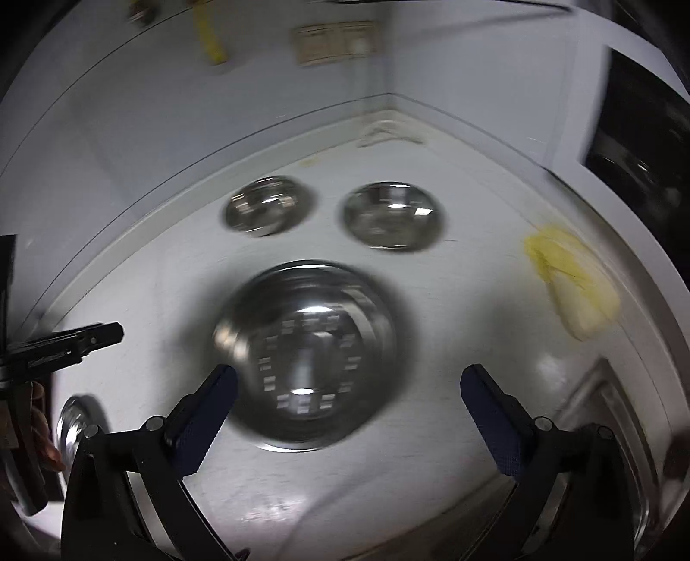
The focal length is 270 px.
Operator: Is it the spot at pixel column 499, row 355 or the spot at pixel column 199, row 241 that's farther from the camera?
Robot: The spot at pixel column 199, row 241
Operator: Is it the spot at pixel column 431, row 391 or the spot at pixel column 337, row 178 that's farther from the camera?
Robot: The spot at pixel column 337, row 178
Operator: Is it the spot at pixel column 549, row 187 or the spot at pixel column 508, row 366 that's farther from the camera?
Robot: The spot at pixel column 549, row 187
Operator: depth from camera for the spot at pixel column 287, row 215
Robot: 0.443m
Operator: If you stretched a string from the spot at pixel column 499, row 355 straight to the spot at pixel column 199, row 241, how long would it be?
Robot: 0.519m
